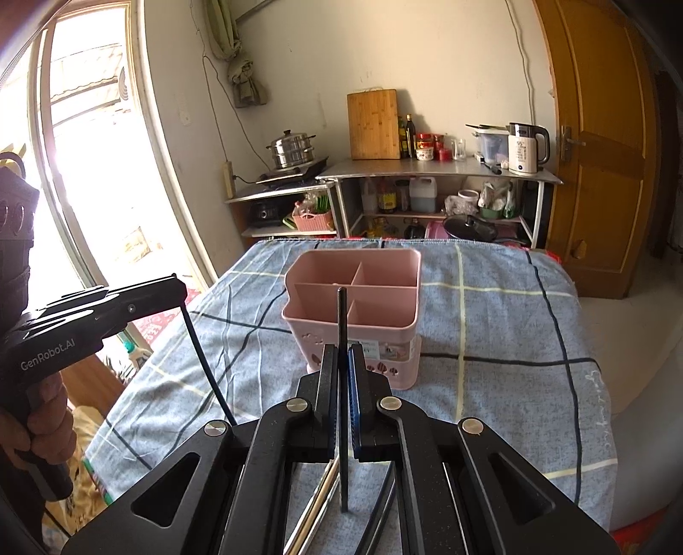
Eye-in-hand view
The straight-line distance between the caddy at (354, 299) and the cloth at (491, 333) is 21.1 cm.
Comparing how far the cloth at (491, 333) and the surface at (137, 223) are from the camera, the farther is the surface at (137, 223).
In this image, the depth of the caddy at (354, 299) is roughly 29.3 cm.
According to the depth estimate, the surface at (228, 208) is 150.9 cm from the camera.
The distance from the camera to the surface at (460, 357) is 31.4 cm.
